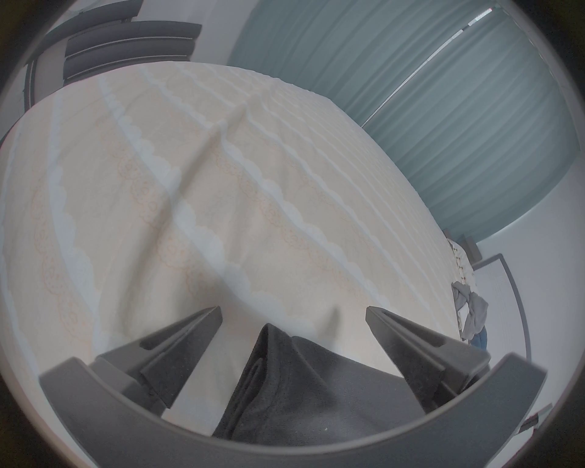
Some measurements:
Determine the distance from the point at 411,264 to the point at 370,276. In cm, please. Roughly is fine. About 16cm
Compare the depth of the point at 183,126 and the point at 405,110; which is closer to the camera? The point at 183,126
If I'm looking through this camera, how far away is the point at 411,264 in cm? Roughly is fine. About 25cm
